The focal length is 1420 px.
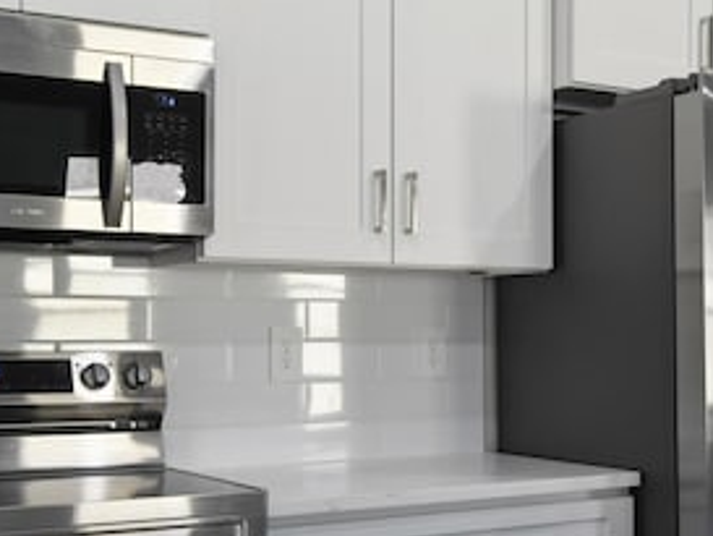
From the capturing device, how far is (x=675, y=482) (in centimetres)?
282

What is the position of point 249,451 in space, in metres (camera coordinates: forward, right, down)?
(3.14, -0.23, 0.40)

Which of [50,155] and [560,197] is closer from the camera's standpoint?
[50,155]

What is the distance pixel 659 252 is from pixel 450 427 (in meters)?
0.78

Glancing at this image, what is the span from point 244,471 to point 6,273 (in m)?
0.64

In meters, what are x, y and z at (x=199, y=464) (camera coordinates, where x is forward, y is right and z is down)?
(3.07, -0.33, 0.42)

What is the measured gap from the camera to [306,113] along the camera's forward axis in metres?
2.95

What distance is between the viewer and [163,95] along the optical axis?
8.98 feet

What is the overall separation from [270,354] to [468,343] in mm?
533

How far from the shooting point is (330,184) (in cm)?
297

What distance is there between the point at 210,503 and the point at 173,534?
0.08m

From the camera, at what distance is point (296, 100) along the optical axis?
294cm

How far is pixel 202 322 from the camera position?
10.2 feet

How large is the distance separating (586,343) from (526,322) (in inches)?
10.2

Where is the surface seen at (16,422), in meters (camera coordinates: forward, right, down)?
(2.86, -0.66, 0.30)

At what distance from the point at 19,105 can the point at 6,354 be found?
1.69 ft

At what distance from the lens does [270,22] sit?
2.92 meters

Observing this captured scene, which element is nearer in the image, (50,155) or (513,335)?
(50,155)

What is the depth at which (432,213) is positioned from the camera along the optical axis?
3.09 meters

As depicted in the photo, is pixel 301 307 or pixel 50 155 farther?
pixel 301 307

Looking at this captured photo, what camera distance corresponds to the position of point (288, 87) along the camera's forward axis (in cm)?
293
